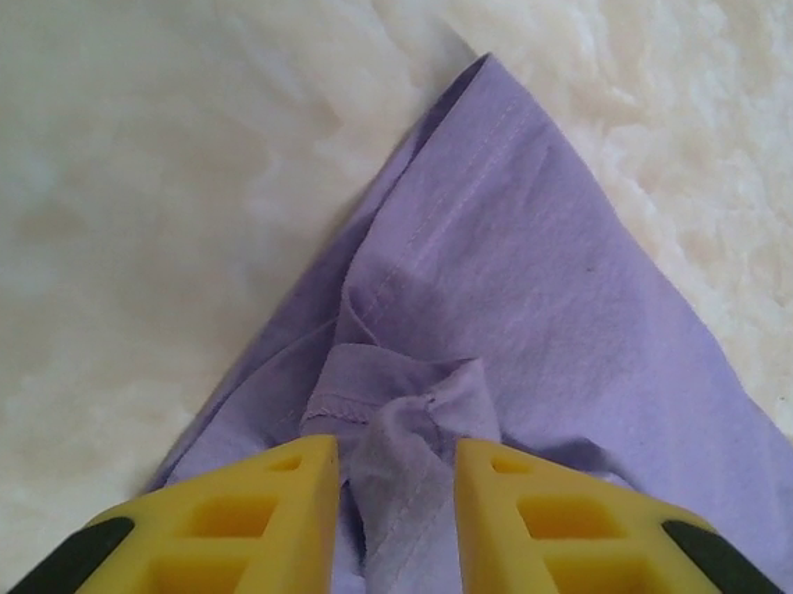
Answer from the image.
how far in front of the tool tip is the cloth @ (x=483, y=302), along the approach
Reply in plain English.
77 mm more.
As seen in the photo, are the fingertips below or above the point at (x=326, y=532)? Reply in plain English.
In the photo, the fingertips are above the point at (x=326, y=532).
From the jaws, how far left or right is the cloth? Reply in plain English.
Roughly 26 mm to the right.
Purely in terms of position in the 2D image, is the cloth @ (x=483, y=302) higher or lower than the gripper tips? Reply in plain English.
The cloth @ (x=483, y=302) is higher in the 2D image.
